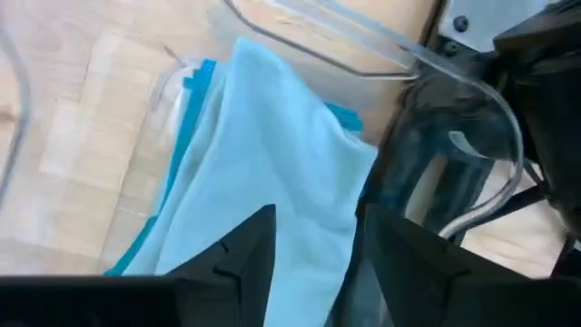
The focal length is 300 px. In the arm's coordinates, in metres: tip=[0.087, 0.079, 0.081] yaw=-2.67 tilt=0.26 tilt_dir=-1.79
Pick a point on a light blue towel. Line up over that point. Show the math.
Light blue towel: pixel (270, 153)
Spot straight below the gripper: (289, 177)
Offset right in the image ≈ -0.011 m
Offset up in the image ≈ 0.014 m
Image right, in the arm's axes = (cos(yaw), sin(yaw)) = (cos(-2.67), sin(-2.67)) = (-0.891, -0.454)
Image up, in the arm's axes = (-sin(yaw), cos(yaw)) = (0.454, -0.891)
Move = offset right × image right + offset up × image up = -0.011 × (-0.891, -0.454) + 0.014 × (0.454, -0.891) = (0.016, -0.007) m
Goal = tip + move = (0.087, 0.079) + (0.016, -0.007) = (0.103, 0.072) m
Length of the move = √(0.016² + (-0.007)²) = 0.017 m
Lined up to begin with (within 0.02 m)? 0.017 < 0.02, so yes
